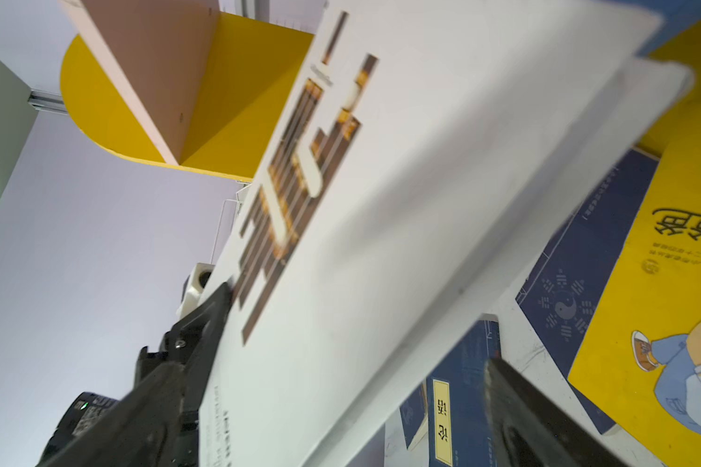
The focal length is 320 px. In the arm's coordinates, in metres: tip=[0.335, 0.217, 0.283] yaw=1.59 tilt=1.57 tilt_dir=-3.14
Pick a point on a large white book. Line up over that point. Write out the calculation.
Large white book: pixel (469, 101)
Where the gripper would land: (361, 380)
Error right in the picture ~ 0.077 m
Error up in the picture ~ 0.021 m
Picture right, in the arm's axes = (cos(yaw), sin(yaw)) = (cos(1.59), sin(1.59)) = (-0.019, 1.000)
Picture up, in the arm's axes = (-sin(yaw), cos(yaw)) = (-1.000, -0.019)
Move = error right * picture right + error up * picture up = 0.077 * (-0.019, 1.000) + 0.021 * (-1.000, -0.019) = (-0.022, 0.077) m
Target = tip + move = (0.335, 0.217) + (-0.022, 0.077) = (0.313, 0.294) m
Length of the move = sqrt((-0.022)**2 + 0.077**2) = 0.080 m
Lined up before the move (within 0.02 m)? 0.080 >= 0.02, so no
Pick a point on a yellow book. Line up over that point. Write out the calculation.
Yellow book: pixel (677, 365)
Where the gripper would land: (361, 380)
Error right in the picture ~ -0.045 m (as if seen from straight overhead; perspective puts the point's pixel right of the landing spot)
Error up in the picture ~ 0.070 m
Picture right, in the arm's axes = (cos(yaw), sin(yaw)) = (cos(1.59), sin(1.59)) = (-0.019, 1.000)
Picture up, in the arm's axes = (-sin(yaw), cos(yaw)) = (-1.000, -0.019)
Move = error right * picture right + error up * picture up = -0.045 * (-0.019, 1.000) + 0.070 * (-1.000, -0.019) = (-0.069, -0.046) m
Target = tip + move = (0.335, 0.217) + (-0.069, -0.046) = (0.266, 0.171) m
Length of the move = sqrt((-0.069)**2 + (-0.046)**2) = 0.083 m
Lined up before the move (within 0.02 m)? 0.083 >= 0.02, so no
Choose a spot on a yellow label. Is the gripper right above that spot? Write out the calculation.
Yellow label: pixel (441, 386)
Where the gripper would land: (361, 380)
Error right in the picture ~ -0.303 m (as if seen from straight overhead; perspective puts the point's pixel right of the landing spot)
Error up in the picture ~ 0.231 m
Picture right, in the arm's axes = (cos(yaw), sin(yaw)) = (cos(1.59), sin(1.59)) = (-0.019, 1.000)
Picture up, in the arm's axes = (-sin(yaw), cos(yaw)) = (-1.000, -0.019)
Move = error right * picture right + error up * picture up = -0.303 * (-0.019, 1.000) + 0.231 * (-1.000, -0.019) = (-0.225, -0.307) m
Target = tip + move = (0.335, 0.217) + (-0.225, -0.307) = (0.110, -0.090) m
Length of the move = sqrt((-0.225)**2 + (-0.307)**2) = 0.381 m
Lined up (within 0.02 m)? 0.381 >= 0.02, so no
